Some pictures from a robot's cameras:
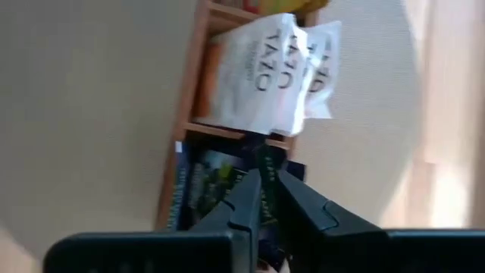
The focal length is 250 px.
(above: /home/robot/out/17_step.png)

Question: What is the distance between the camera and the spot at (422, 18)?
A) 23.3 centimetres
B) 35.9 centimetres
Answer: A

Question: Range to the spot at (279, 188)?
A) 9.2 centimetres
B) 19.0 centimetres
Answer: A

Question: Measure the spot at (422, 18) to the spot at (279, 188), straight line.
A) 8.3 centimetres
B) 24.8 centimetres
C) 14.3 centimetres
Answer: B

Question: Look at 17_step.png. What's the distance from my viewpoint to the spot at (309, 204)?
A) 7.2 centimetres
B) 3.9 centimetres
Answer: A

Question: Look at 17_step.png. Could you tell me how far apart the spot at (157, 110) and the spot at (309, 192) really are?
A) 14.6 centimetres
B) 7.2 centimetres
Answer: A

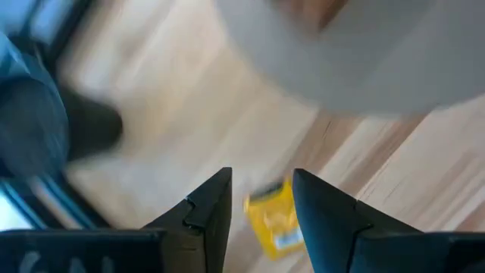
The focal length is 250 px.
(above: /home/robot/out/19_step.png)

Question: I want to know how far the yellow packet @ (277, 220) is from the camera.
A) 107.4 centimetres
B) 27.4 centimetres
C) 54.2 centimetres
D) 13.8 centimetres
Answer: B

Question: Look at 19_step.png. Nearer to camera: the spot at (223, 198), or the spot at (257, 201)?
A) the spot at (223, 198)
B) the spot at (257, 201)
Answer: A

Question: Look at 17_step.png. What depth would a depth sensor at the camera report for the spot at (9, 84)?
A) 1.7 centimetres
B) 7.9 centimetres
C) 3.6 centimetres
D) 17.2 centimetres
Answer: D

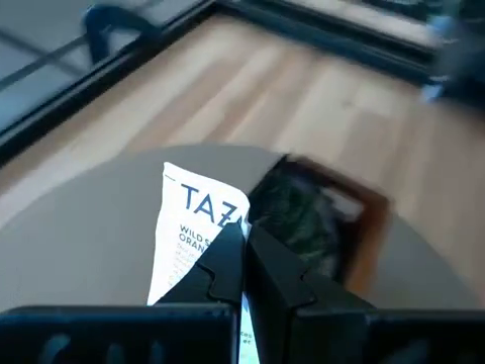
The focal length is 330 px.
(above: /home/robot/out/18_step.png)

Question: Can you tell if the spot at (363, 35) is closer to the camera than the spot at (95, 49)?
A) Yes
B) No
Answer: B

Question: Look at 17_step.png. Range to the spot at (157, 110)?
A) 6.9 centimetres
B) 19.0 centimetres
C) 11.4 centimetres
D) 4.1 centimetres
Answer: B

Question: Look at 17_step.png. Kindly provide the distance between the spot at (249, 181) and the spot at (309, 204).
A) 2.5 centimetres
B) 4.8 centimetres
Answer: A

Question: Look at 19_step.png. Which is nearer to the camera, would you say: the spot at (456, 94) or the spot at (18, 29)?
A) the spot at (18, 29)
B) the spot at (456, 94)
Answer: B

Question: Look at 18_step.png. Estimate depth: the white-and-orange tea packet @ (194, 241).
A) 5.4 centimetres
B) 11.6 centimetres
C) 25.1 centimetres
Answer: B

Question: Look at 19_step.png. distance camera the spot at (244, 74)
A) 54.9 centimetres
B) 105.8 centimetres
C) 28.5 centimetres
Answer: C

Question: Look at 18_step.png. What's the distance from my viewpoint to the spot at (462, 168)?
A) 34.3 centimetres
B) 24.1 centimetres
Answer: A

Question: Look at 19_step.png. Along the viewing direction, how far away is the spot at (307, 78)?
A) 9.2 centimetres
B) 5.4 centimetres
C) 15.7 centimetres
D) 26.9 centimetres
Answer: D

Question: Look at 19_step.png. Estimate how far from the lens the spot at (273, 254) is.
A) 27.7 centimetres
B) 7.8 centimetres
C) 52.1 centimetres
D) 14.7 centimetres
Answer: A

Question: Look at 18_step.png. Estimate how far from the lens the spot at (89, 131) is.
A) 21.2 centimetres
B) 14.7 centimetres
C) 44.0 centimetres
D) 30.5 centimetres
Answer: D

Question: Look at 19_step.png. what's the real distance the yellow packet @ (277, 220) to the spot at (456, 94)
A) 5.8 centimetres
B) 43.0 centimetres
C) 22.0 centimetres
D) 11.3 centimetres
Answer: C

